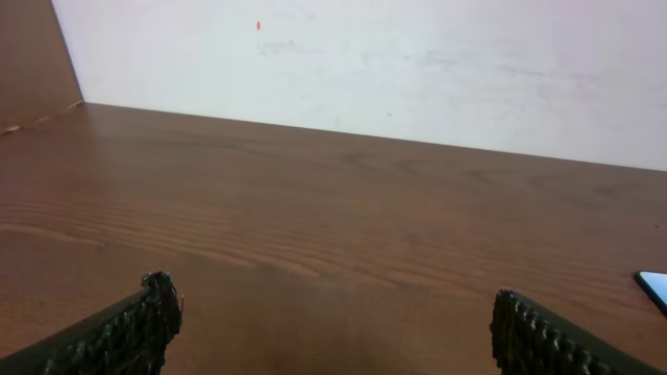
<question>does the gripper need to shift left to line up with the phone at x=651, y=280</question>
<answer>No.</answer>
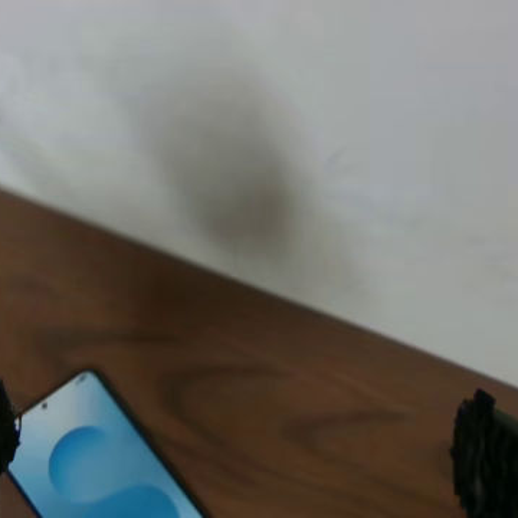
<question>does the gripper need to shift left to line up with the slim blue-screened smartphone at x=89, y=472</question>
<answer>Yes.</answer>
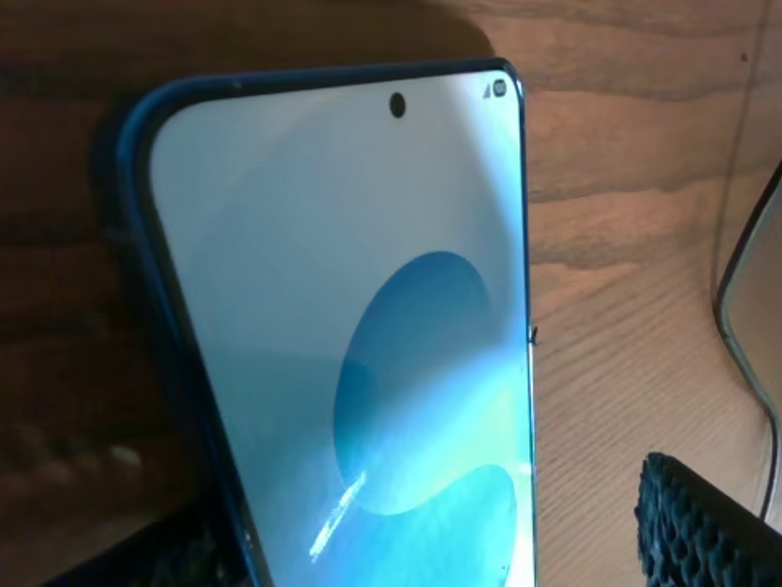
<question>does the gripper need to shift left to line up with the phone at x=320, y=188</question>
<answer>Yes.</answer>
